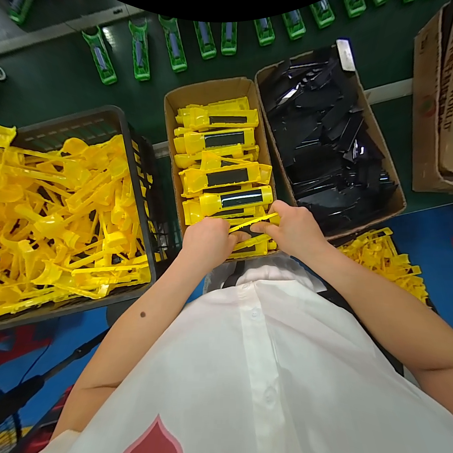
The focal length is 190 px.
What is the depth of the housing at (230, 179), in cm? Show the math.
Edges: (182, 184), (271, 173)
Actual size ≈ 20.2 cm
Apparent size = √((271 − 182)² + (184 − 173)²) = 90 px
Distance from the camera = focal length × actual size / apparent size = 190 × 20.2 / 90 = 42.6 cm
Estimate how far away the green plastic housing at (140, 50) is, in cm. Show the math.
Edges: (138, 25), (141, 81)
Actual size ≈ 16.2 cm
Apparent size = √((141 − 138)² + (81 − 25)²) = 56 px
Distance from the camera = focal length × actual size / apparent size = 190 × 16.2 / 56 = 55.0 cm
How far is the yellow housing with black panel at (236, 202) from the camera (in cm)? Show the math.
Edges: (200, 206), (273, 196)
Actual size ≈ 16.0 cm
Apparent size = √((273 − 200)² + (206 − 196)²) = 74 px
Distance from the camera = focal length × actual size / apparent size = 190 × 16.0 / 74 = 41.1 cm
